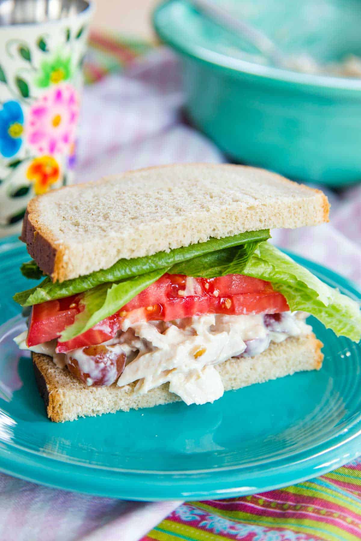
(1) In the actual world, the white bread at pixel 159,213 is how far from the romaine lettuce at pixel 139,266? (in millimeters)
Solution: Straight line: 24 millimeters.
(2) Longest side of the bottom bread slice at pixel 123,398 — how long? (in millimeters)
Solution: Estimated 108 millimeters.
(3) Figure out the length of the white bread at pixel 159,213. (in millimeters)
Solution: I'd guess 117 millimeters.
